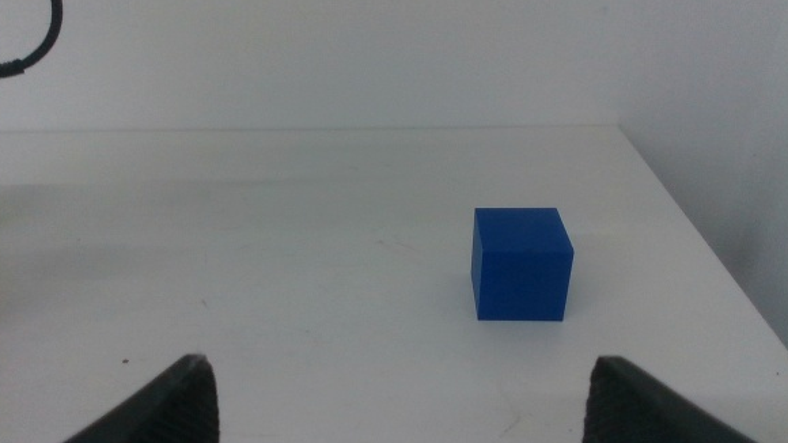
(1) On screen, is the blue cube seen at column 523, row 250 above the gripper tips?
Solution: yes
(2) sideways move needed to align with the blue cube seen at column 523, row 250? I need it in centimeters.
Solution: 8 centimeters right
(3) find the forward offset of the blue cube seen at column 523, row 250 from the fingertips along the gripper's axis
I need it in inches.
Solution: 9 inches
